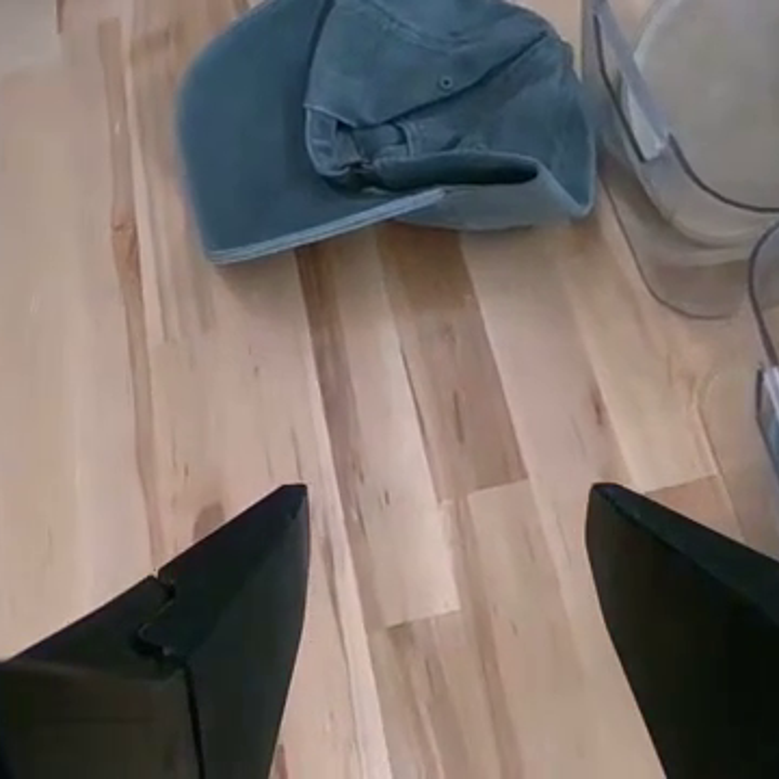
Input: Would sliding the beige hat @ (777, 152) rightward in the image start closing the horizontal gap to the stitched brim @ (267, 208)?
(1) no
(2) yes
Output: (1) no
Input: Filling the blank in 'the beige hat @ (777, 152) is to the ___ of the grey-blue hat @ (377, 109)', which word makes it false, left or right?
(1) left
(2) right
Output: (1) left
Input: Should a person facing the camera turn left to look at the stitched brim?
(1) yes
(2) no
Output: (2) no
